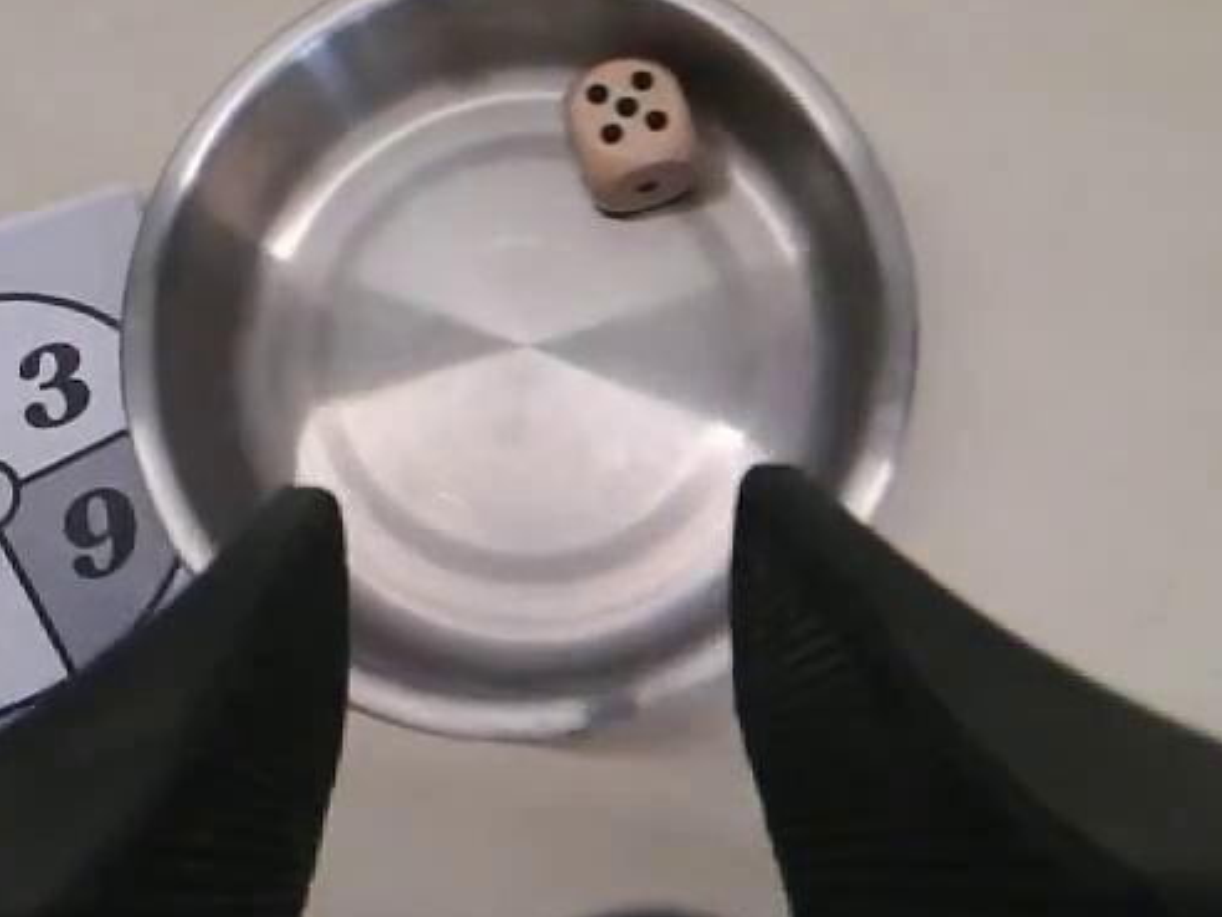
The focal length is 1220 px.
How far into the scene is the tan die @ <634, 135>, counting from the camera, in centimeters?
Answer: 29.4 centimeters
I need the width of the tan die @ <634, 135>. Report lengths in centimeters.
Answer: 3.0 centimeters
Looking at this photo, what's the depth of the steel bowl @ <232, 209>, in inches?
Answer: 12.2 inches
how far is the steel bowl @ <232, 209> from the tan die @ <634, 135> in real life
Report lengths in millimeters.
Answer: 103 millimeters
